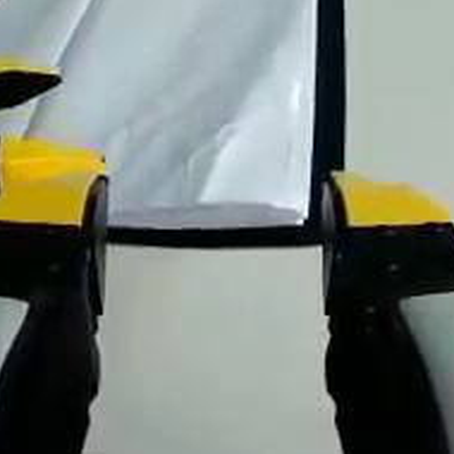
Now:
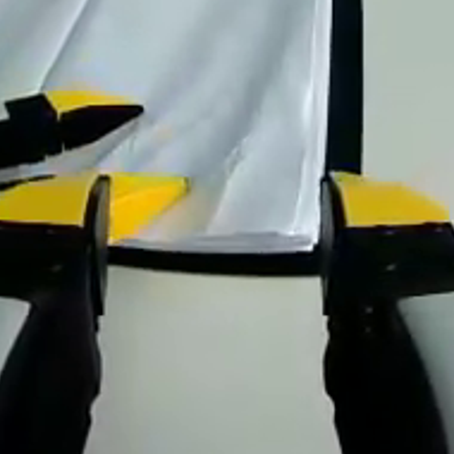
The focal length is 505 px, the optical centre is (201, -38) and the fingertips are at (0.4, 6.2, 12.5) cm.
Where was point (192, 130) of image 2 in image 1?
[186, 117]
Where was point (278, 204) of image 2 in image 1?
[268, 179]
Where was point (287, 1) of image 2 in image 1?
[276, 10]
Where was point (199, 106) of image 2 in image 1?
[193, 97]
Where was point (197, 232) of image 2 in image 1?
[189, 203]
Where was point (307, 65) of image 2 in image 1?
[294, 66]
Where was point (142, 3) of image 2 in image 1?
[139, 11]
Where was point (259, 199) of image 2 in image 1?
[250, 173]
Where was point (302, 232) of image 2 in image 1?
[292, 207]
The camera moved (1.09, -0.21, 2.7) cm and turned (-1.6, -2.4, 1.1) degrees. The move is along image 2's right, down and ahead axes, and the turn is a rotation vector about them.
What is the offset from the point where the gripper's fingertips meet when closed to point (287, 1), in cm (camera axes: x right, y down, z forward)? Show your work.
Match in image 1: (276, 10)
Lens distortion: small
Corrected for the turn = (276, 10) rotated by (1.6, 2.4, -1.1) degrees = (298, -6)
Disparity in x = 298 − 287 = 11 px
Pixels from centre = 298 − 201 = 97 px
Depth = (focal length × move right − pixels from centre × move ahead) ÷ disparity = (505 × 1.09 − 97 × 2.7) ÷ 11 = (550.45 − 261.9) ÷ 11 = 288.55 ÷ 11 = 26.2 cm
Right of the camera = (x − centre x) × depth ÷ focal length = (287 − 201) × 26.2 ÷ 505 = 4.5 cm
Down from the camera = (y − centre y) × depth ÷ focal length = (1 − (-38)) × 26.2 ÷ 505 = 2.0 cm
Offset = (right, down, depth) − fingertips = (4.5, 2.0, 26.2) − (0.4, 6.2, 12.5) = (4.1, -4.2, 13.7) cm
Between the fingers? no
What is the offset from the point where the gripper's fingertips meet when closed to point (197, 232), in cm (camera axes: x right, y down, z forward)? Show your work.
Match in image 1: (189, 203)
Lens distortion: too large to triangulate
Estimated depth ≈ 17.7 cm
Right of the camera ≈ -0.2 cm
Down from the camera ≈ 10.5 cm
Offset = (right, down, depth) − fingertips = (-0.2, 10.5, 17.7) − (0.4, 6.2, 12.5) = (-0.6, 4.3, 5.2) cm
Between the fingers? no
